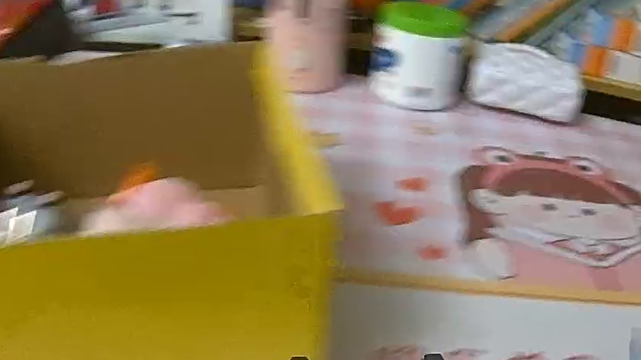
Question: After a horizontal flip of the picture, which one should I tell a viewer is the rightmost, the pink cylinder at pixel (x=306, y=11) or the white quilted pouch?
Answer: The pink cylinder.

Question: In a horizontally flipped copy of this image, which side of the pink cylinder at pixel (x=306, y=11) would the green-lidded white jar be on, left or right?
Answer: Left.

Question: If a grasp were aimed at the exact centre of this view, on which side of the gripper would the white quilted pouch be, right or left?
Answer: Right.

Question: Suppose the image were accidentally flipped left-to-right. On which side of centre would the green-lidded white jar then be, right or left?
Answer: Left.

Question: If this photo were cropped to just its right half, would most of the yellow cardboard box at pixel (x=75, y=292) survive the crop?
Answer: No.

